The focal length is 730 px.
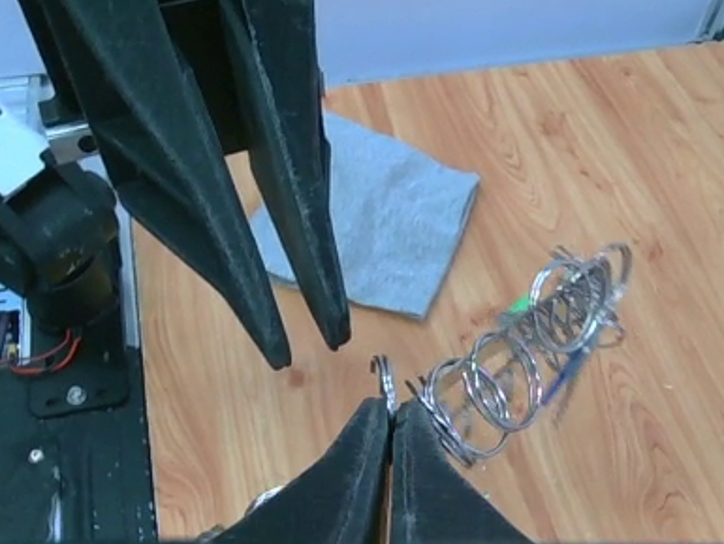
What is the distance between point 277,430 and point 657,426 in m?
0.30

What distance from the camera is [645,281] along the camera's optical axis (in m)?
0.65

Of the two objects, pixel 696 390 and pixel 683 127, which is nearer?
pixel 696 390

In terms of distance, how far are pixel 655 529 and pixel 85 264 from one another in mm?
461

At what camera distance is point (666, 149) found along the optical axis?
75.8 centimetres

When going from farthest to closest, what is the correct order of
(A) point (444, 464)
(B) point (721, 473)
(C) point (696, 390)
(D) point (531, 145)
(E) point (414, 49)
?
(E) point (414, 49)
(D) point (531, 145)
(C) point (696, 390)
(B) point (721, 473)
(A) point (444, 464)

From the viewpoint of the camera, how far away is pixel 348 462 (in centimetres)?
10.6

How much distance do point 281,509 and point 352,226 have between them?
0.56m

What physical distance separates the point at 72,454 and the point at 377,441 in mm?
486

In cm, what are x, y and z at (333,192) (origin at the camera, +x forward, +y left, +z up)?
(66.8, 2.4, 7.0)

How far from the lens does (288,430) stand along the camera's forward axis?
55.7cm

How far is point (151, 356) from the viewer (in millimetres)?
597

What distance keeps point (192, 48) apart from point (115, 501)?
42.0 centimetres

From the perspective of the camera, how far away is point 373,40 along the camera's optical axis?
84.1 centimetres

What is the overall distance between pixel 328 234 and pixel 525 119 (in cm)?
65.5

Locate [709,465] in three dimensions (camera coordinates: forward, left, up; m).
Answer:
(0.537, -0.270, -0.150)

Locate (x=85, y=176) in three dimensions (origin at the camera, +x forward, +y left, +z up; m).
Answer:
(0.531, 0.191, 0.066)

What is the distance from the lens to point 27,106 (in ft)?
2.50

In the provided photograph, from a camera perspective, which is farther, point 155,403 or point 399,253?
point 399,253

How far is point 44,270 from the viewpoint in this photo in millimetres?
503

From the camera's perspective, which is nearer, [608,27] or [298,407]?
[298,407]

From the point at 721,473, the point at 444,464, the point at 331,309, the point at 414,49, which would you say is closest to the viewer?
the point at 444,464

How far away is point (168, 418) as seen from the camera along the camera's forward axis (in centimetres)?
56.3
